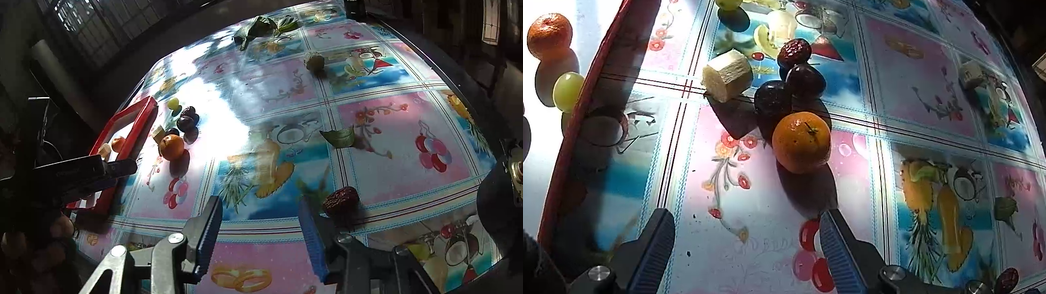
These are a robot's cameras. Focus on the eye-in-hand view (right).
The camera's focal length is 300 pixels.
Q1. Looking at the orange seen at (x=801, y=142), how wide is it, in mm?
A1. about 34 mm

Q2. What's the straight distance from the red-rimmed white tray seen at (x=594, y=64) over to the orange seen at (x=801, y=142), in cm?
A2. about 13.0 cm

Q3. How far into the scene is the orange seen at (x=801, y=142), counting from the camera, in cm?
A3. about 16.5 cm

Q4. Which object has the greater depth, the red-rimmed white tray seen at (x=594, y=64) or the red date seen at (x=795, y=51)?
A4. the red date

